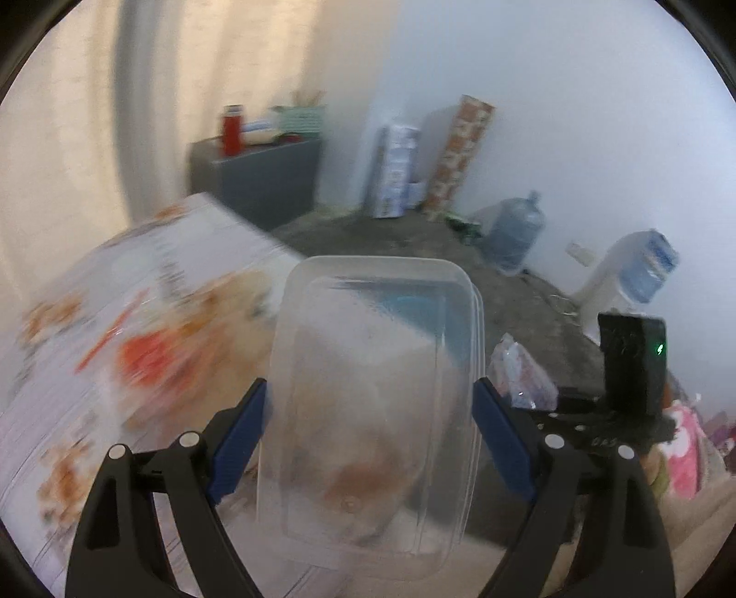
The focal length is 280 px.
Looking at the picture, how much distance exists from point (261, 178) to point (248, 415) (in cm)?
105.0

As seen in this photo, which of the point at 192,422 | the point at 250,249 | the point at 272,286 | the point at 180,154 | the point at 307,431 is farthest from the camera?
the point at 180,154

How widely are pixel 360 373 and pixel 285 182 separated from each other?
1.124 m

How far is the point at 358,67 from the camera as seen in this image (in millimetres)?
891

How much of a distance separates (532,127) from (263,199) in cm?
136.7

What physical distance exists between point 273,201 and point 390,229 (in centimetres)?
60.1

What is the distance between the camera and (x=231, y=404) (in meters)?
0.200

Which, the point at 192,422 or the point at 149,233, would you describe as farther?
the point at 149,233

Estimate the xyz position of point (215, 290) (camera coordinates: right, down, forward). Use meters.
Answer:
(-0.196, -0.026, 0.325)

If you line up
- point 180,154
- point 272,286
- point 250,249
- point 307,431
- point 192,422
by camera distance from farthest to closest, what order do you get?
point 180,154
point 250,249
point 272,286
point 192,422
point 307,431

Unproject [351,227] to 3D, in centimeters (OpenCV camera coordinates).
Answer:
(-7.9, -39.3, 130.3)

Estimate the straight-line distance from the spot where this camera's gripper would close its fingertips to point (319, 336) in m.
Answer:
0.032

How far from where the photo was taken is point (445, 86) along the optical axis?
116.4cm

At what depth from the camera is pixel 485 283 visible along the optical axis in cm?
127.0

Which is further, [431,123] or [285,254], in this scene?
[431,123]

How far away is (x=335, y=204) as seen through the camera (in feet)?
4.536

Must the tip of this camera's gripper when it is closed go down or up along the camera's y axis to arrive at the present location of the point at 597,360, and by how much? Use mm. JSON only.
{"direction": "down", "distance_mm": 235}

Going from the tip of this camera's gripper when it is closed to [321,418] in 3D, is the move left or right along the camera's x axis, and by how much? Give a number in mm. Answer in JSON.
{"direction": "left", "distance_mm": 21}

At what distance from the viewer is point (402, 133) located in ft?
3.713

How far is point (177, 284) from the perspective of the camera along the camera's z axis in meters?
0.315

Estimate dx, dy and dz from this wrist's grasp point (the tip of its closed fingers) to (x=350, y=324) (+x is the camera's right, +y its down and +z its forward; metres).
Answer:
(-0.008, -0.028, 0.003)

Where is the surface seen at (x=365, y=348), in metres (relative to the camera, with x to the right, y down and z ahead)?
(-0.001, 0.018, 0.131)

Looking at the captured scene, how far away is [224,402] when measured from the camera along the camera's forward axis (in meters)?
0.199

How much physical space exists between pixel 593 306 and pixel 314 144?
1.684 m

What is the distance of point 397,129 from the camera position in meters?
1.109

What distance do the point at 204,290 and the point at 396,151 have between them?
118.4 cm

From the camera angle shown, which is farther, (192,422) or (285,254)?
(285,254)
